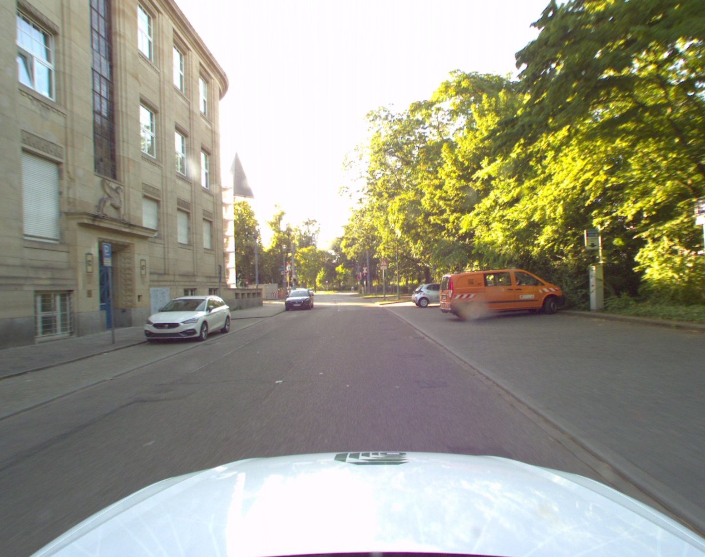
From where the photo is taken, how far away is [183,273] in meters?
23.6

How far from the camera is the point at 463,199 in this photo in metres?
25.8

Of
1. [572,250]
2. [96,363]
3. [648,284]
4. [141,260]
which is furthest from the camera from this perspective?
[141,260]

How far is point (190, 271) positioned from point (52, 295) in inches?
413

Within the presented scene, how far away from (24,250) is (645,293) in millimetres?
19958

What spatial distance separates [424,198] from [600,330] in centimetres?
1982

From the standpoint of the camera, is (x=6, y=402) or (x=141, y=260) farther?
(x=141, y=260)

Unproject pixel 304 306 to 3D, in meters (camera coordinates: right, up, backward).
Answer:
(-3.28, -1.92, -30.92)

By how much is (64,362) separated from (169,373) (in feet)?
11.7

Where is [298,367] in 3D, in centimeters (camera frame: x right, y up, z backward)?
(-103, -170, -845)

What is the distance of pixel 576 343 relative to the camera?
374 inches

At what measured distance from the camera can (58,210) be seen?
48.5ft

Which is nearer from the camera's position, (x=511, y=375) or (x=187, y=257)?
(x=511, y=375)

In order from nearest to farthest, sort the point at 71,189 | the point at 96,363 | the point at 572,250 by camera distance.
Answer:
the point at 96,363 < the point at 71,189 < the point at 572,250

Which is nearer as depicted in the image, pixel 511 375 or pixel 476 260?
pixel 511 375

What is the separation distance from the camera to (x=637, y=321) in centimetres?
1260

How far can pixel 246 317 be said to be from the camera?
80.0 feet

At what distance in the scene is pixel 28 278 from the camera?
42.4 feet

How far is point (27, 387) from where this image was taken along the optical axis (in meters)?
7.93

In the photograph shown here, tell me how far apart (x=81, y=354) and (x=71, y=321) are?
3919 millimetres

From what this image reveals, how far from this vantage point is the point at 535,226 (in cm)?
2013

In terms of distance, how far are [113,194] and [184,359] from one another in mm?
9926

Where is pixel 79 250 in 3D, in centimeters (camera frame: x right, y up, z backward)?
(-911, 90, -1501)
